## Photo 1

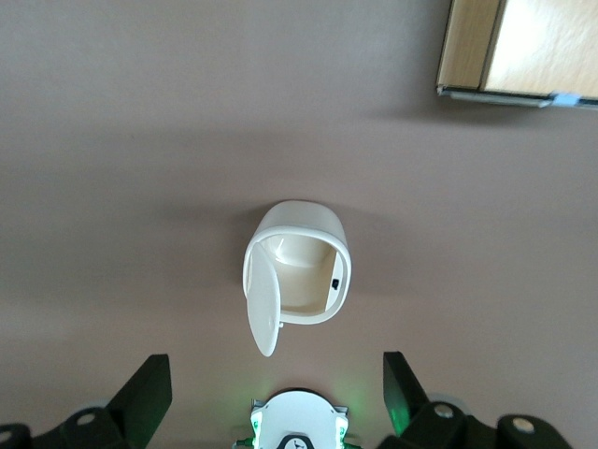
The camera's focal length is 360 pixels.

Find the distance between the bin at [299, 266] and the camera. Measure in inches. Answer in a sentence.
The distance between the lens and the bin at [299, 266] is 20.7 inches.
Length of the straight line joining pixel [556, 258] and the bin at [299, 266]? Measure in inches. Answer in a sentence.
The distance from pixel [556, 258] to the bin at [299, 266] is 15.8 inches.
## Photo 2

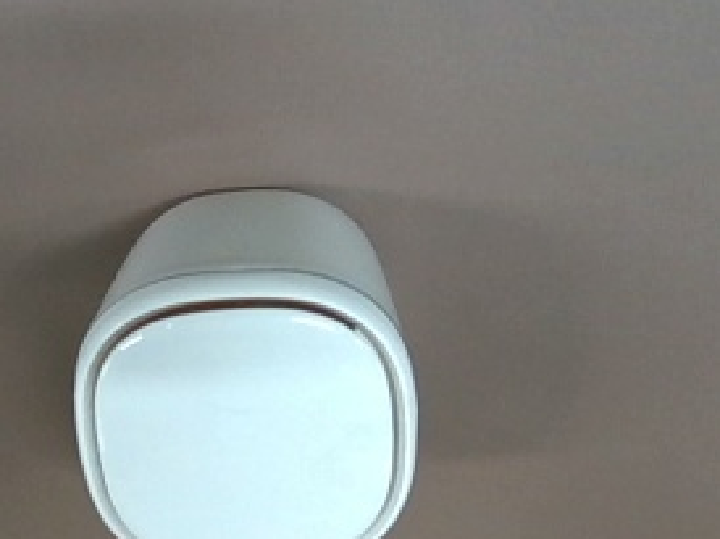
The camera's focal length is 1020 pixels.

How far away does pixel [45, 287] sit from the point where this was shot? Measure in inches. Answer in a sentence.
The distance from the camera to pixel [45, 287] is 19.3 inches.
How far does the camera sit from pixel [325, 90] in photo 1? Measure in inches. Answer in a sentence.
The distance between the camera and pixel [325, 90] in photo 1 comes out to 18.9 inches.
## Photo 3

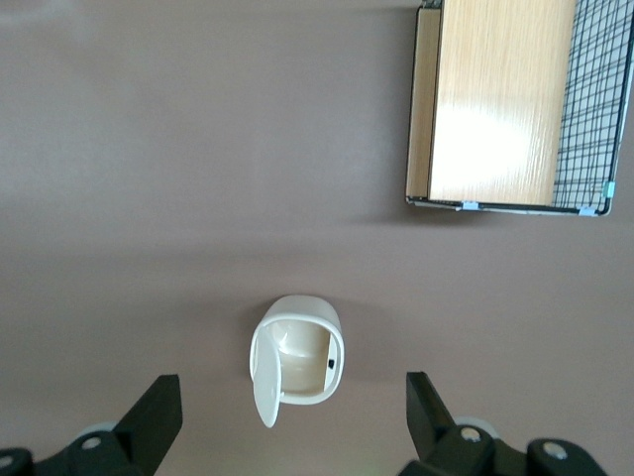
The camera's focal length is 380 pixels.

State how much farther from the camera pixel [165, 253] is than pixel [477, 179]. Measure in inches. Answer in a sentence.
In this image, pixel [165, 253] is behind pixel [477, 179] by roughly 6.7 inches.
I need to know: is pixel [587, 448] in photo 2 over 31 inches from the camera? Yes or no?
No.
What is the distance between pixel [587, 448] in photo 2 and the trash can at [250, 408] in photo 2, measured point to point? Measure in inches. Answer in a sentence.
The distance separating pixel [587, 448] in photo 2 and the trash can at [250, 408] in photo 2 is roughly 9.3 inches.
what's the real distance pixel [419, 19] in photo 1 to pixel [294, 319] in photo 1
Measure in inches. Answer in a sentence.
The distance from pixel [419, 19] in photo 1 to pixel [294, 319] in photo 1 is 16.1 inches.
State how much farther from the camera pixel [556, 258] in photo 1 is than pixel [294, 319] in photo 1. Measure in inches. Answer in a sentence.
The depth offset of pixel [556, 258] in photo 1 relative to pixel [294, 319] in photo 1 is 3.5 inches.
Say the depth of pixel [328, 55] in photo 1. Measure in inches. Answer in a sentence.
Pixel [328, 55] in photo 1 appears at a camera distance of 18.2 inches.
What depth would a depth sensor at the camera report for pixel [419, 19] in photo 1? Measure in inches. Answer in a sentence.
The camera sees pixel [419, 19] in photo 1 at a depth of 17.4 inches.
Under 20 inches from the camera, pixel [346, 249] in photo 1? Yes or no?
Yes.
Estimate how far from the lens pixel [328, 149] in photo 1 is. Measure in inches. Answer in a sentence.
The distance between the lens and pixel [328, 149] in photo 1 is 20.1 inches.
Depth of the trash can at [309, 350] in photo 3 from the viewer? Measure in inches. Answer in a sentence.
The camera sees the trash can at [309, 350] in photo 3 at a depth of 23.4 inches.
